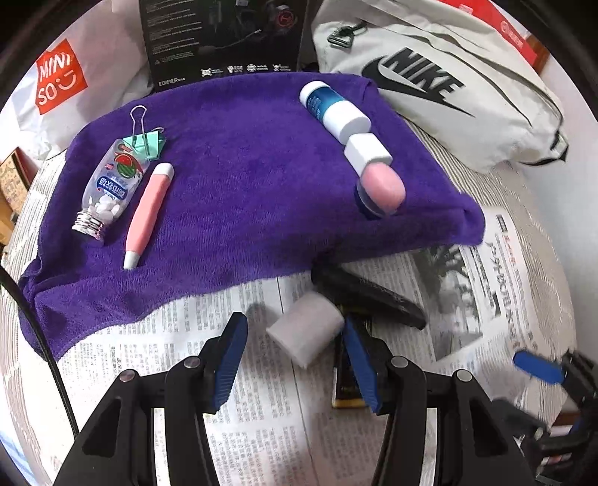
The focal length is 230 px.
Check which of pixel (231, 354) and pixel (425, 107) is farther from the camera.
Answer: That's pixel (425, 107).
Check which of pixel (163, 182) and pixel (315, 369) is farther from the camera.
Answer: That's pixel (163, 182).
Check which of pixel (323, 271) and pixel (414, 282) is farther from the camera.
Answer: That's pixel (414, 282).
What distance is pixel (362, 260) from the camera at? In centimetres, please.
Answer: I'd estimate 14.9 cm.
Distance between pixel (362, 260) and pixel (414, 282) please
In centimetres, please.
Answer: About 4.4 cm, straight-line.
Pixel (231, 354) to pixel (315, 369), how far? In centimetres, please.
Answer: Approximately 5.5 cm.
